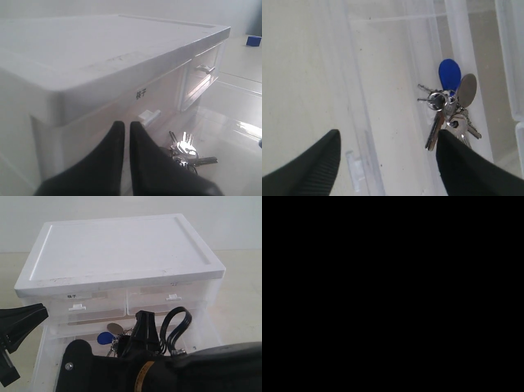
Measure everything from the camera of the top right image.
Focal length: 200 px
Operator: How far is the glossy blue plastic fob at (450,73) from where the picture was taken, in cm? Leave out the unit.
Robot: 21.7
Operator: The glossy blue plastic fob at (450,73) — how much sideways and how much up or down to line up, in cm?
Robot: 6.4 to the right, 1.1 up
